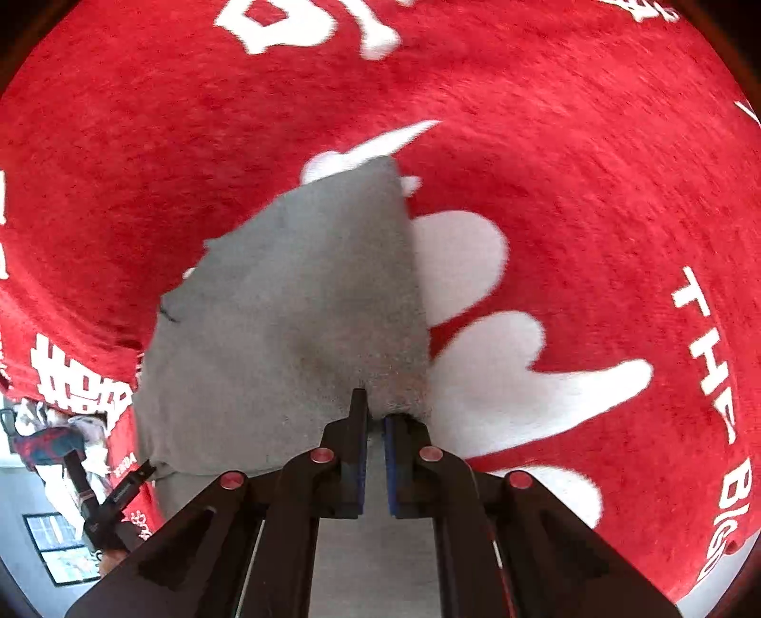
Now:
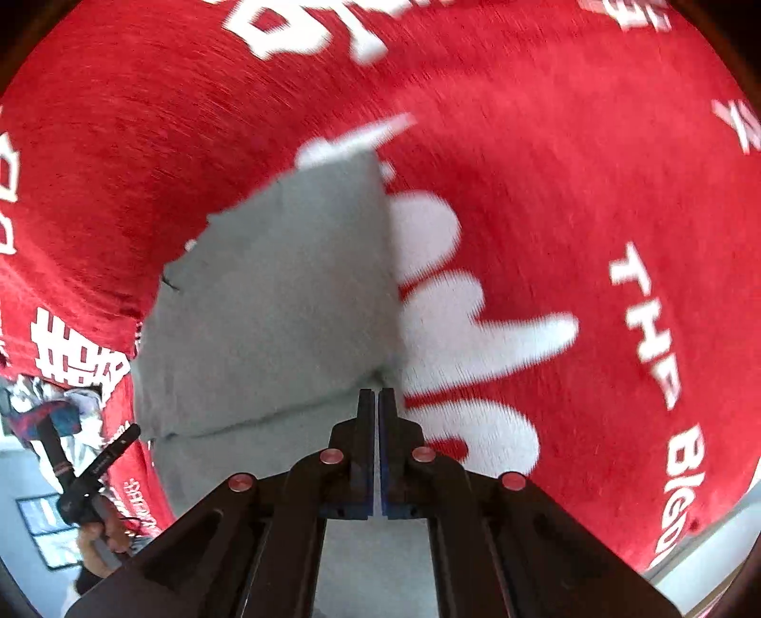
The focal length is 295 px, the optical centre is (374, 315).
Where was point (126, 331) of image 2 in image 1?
[126, 362]
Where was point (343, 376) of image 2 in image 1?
hidden
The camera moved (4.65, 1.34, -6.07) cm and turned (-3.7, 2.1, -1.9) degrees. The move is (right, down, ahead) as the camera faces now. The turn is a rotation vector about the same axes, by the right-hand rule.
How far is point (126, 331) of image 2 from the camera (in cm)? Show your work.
In image 1: (126, 362)
Lens distortion: too large to triangulate
Depth ≈ 43.2 cm
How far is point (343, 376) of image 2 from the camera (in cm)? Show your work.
In image 1: hidden, so can't triangulate
Depth ≈ 20.5 cm
